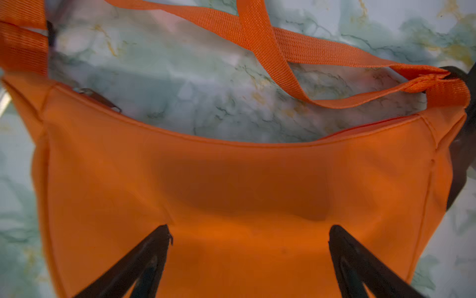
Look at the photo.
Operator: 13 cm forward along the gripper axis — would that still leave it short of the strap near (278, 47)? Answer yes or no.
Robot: No
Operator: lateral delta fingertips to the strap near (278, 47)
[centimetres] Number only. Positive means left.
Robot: -2.4
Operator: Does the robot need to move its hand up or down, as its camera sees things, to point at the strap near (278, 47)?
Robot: up
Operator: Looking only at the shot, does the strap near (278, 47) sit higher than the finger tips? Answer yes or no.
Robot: Yes
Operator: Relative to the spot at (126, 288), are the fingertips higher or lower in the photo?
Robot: Higher
